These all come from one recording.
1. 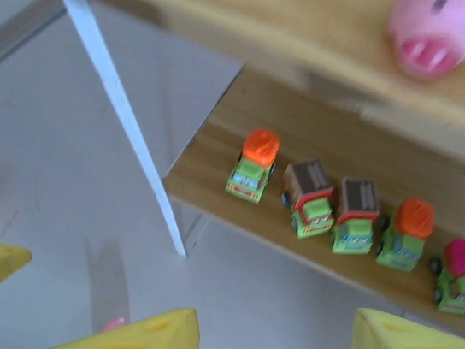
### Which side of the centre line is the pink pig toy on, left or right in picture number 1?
right

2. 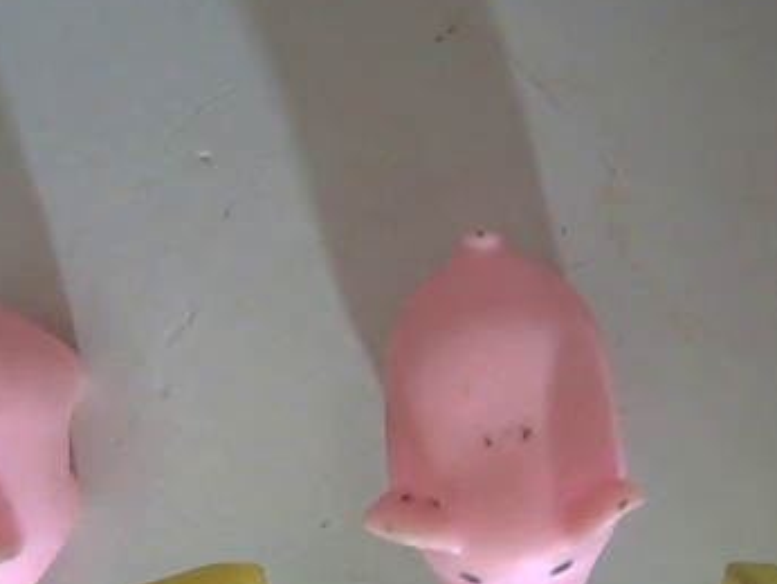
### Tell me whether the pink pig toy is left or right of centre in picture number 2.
right

